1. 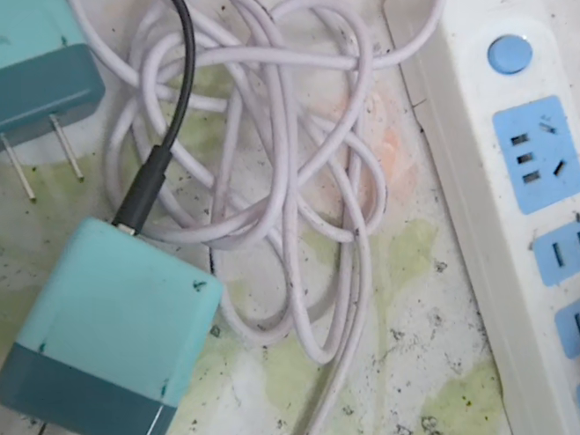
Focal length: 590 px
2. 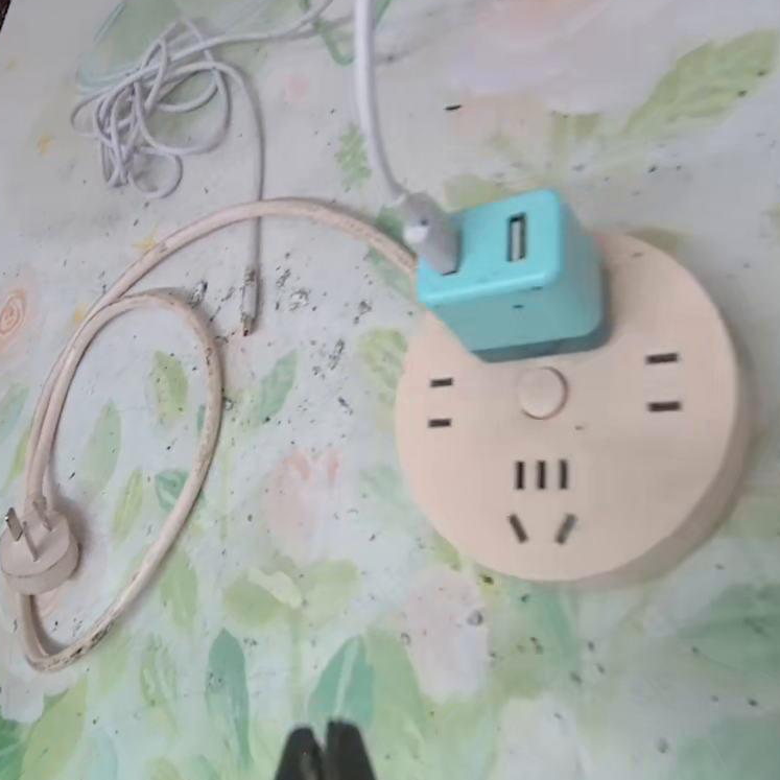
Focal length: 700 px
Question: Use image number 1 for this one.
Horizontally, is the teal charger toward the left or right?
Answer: Left.

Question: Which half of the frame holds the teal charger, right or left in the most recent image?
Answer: Right.

